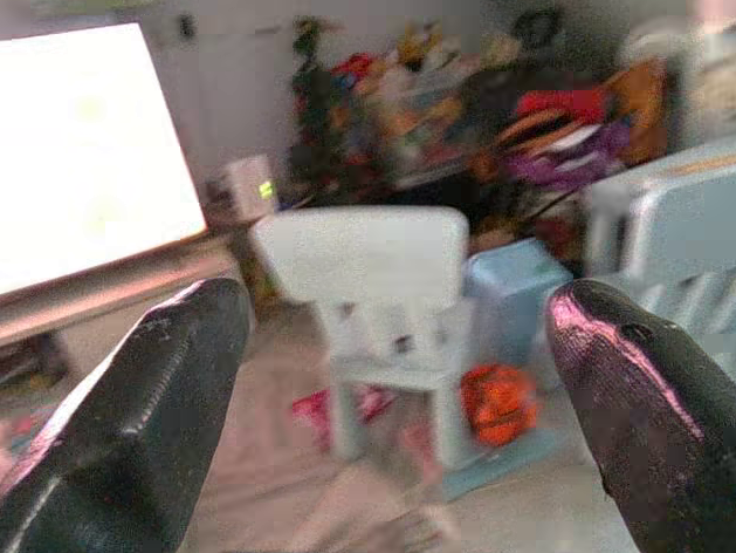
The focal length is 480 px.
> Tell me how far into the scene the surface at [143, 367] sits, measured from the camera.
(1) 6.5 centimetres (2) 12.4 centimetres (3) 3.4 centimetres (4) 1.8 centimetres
1
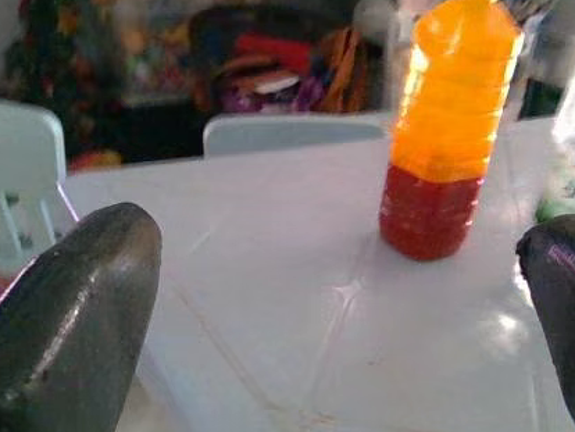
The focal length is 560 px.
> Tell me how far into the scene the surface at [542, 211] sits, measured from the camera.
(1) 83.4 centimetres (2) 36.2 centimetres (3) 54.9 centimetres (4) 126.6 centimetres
2
